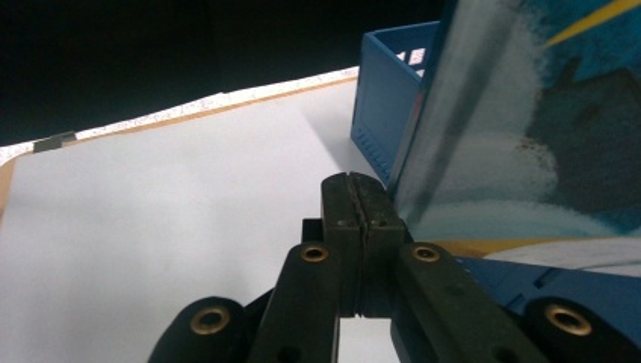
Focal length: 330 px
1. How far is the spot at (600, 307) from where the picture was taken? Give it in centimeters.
11.6 centimeters
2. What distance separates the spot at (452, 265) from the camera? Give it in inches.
2.5 inches
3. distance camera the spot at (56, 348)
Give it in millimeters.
162 millimeters
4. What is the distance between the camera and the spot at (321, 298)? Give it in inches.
2.2 inches
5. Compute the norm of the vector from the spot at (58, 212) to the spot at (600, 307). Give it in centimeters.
29.3 centimeters
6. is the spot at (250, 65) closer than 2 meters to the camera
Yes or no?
Yes
